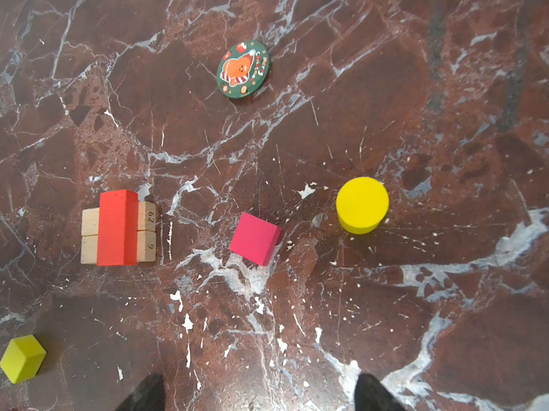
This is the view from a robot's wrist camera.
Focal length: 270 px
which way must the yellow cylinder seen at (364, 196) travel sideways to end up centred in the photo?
left
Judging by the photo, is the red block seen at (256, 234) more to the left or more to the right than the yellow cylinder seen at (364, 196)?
left
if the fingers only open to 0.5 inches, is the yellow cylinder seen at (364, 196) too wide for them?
yes
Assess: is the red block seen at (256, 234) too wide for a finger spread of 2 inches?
no
